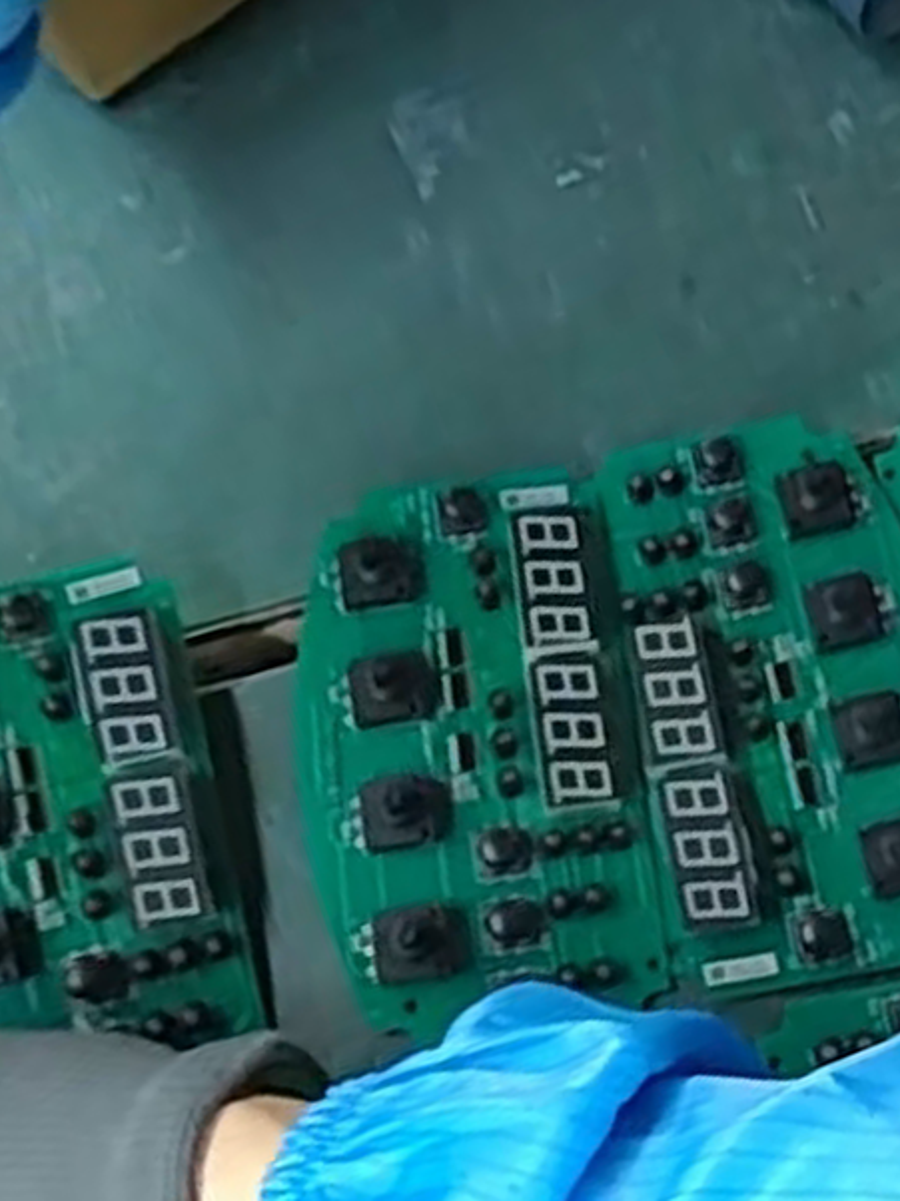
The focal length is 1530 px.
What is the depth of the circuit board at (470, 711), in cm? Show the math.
Endpoints: (375, 494), (444, 1029)
Physical size ≈ 13.9 cm
Size in pixels = √((444 − 375)² + (1029 − 494)²) = 539 px
Depth = focal length × physical size / size in pixels = 1530 × 13.9 / 539 = 39.5 cm
